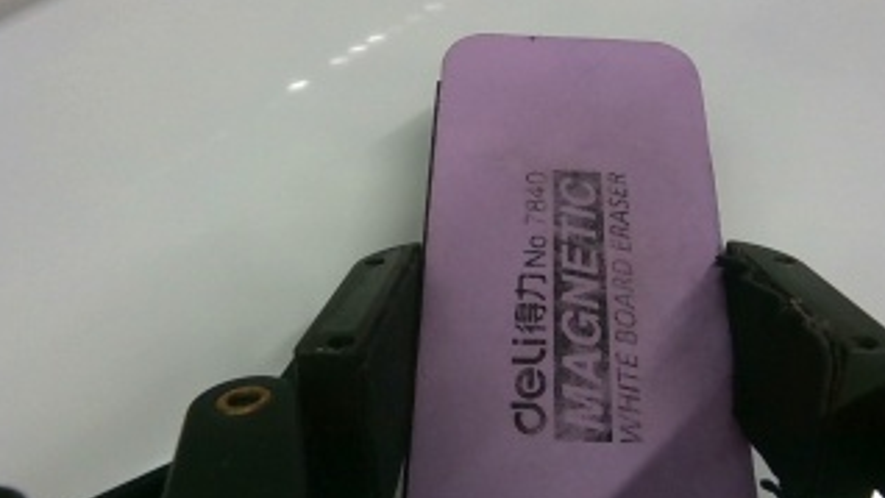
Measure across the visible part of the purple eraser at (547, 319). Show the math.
Real span ≈ 4.4 cm
Edges: (424, 319), (724, 319)
Span in the image = 724 - 424 = 300 px
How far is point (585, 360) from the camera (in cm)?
8.5
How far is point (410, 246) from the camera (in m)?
0.094
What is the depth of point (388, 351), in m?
0.076
